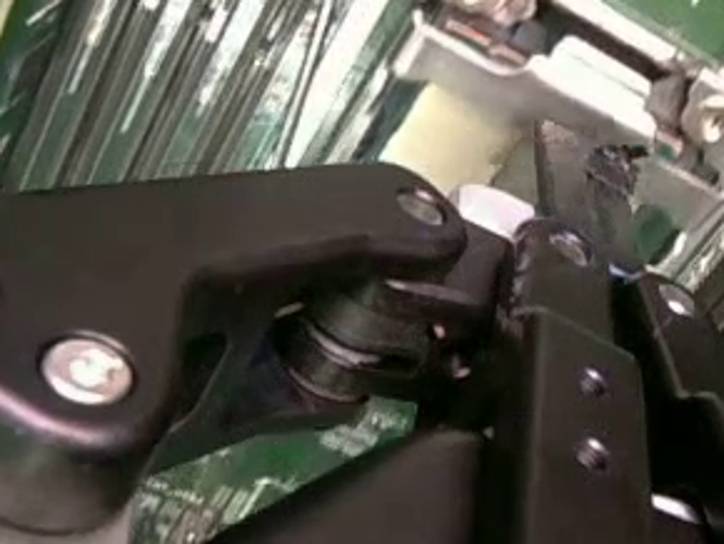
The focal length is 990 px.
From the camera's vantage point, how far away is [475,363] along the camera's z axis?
0.111m

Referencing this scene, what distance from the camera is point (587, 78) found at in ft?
0.510

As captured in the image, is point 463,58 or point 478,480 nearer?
point 478,480

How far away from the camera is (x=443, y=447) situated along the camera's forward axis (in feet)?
0.279

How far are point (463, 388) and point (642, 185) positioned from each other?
0.222ft

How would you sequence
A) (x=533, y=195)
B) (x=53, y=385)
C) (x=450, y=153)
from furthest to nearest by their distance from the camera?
(x=450, y=153), (x=533, y=195), (x=53, y=385)

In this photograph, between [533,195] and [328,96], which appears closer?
[533,195]

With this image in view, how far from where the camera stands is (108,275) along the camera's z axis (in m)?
0.081

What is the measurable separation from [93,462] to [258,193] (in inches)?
1.56

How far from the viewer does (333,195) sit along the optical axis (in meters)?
0.107

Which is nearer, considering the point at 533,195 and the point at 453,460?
the point at 453,460

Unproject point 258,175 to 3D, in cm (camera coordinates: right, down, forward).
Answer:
(-1.0, -1.0, 10.5)

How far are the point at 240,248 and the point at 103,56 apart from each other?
0.089 meters

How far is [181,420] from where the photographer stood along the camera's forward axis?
0.097 m

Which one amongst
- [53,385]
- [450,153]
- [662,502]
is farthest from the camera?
[450,153]

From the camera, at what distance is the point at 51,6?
0.495ft

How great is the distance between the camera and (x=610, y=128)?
0.156 meters

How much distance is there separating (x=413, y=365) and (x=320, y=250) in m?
0.022

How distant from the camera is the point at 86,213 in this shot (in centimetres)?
8.6

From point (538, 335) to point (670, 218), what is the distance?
0.260 ft

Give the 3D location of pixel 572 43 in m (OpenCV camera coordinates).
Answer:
(0.034, -0.037, 0.154)

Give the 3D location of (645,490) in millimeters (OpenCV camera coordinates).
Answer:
(24, 18, 81)
